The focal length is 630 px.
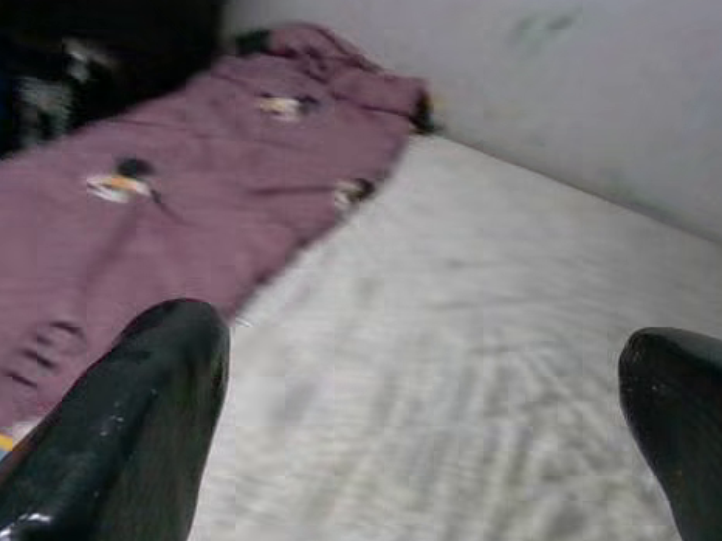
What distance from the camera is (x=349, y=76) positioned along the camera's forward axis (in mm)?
1365

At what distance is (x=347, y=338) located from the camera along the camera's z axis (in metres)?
0.730

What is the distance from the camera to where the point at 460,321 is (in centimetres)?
81.8

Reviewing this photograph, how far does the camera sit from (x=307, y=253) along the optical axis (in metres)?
0.865

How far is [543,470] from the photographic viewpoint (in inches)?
24.60

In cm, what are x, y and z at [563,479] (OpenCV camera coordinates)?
(20.4, 21.2, 62.2)

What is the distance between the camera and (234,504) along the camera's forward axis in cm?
51.0

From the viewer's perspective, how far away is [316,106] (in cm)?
124.9

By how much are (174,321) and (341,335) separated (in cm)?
64.5

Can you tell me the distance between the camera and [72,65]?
1265 millimetres

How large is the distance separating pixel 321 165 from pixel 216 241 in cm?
31.7

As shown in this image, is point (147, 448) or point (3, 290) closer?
point (147, 448)

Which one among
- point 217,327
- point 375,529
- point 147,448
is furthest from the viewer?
point 375,529

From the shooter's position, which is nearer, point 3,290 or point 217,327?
point 217,327

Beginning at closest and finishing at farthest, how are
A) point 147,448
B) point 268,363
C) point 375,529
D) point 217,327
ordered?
point 147,448
point 217,327
point 375,529
point 268,363

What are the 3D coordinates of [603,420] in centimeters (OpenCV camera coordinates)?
(28.2, 17.6, 71.9)

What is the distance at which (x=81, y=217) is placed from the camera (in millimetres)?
776

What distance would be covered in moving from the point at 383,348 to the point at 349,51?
89.1cm

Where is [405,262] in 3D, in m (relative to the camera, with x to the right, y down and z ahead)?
(0.063, -0.010, 0.911)

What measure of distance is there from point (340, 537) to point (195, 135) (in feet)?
2.350

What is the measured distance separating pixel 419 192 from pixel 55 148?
57.3 cm

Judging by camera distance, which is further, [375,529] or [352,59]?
[352,59]

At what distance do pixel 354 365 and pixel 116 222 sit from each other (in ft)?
1.123
